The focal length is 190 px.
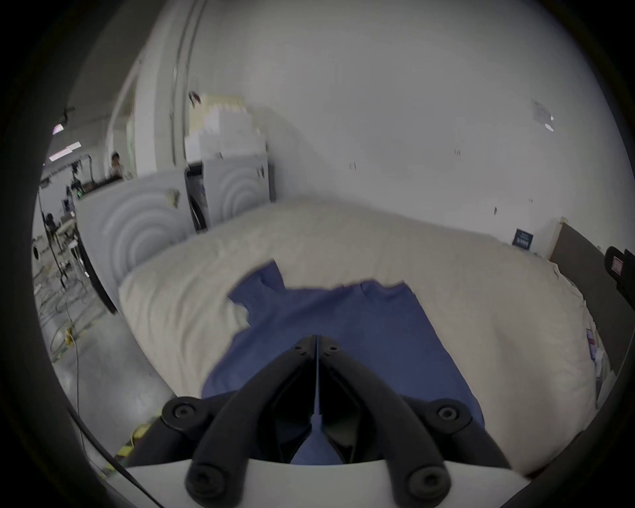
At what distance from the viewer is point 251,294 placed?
423 millimetres

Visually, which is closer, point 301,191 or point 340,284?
point 340,284

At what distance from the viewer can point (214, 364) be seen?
0.917 feet

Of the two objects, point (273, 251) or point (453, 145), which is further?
point (453, 145)

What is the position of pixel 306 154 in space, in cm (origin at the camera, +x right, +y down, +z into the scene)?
(-8.1, -71.3, 120.9)

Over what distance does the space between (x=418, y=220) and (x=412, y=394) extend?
0.995 meters

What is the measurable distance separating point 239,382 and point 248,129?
4.378ft

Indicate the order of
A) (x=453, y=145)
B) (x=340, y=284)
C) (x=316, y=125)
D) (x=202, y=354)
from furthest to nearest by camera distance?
(x=316, y=125), (x=453, y=145), (x=340, y=284), (x=202, y=354)

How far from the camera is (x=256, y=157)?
3.603 ft

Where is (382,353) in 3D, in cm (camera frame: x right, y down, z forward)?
(12.2, 18.9, 31.4)

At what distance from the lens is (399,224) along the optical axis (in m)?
0.899

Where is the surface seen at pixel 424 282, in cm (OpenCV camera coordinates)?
(30.9, 8.1, 48.6)

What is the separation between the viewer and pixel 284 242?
2.232 ft

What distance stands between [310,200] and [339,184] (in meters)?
0.228

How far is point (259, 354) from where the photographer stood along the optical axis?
308 mm

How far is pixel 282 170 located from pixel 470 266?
1356mm

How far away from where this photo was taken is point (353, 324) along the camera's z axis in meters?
0.376

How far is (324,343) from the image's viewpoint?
0.096 metres

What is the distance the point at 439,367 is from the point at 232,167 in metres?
1.231

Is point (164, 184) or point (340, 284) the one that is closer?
point (340, 284)

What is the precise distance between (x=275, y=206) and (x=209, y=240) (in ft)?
1.599

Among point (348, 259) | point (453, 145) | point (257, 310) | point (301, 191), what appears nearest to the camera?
point (257, 310)

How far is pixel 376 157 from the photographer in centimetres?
102.8
